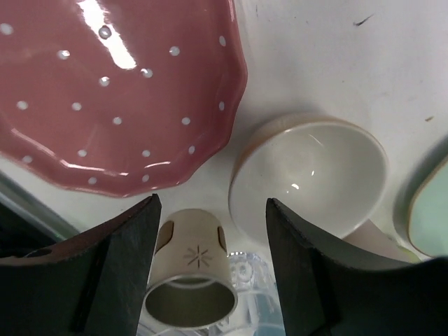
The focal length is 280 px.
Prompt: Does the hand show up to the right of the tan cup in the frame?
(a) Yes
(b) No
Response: a

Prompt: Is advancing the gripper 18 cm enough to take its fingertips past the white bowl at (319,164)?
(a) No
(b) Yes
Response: b

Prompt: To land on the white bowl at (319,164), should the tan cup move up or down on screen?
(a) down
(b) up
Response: b

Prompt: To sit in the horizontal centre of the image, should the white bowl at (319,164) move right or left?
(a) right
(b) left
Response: b

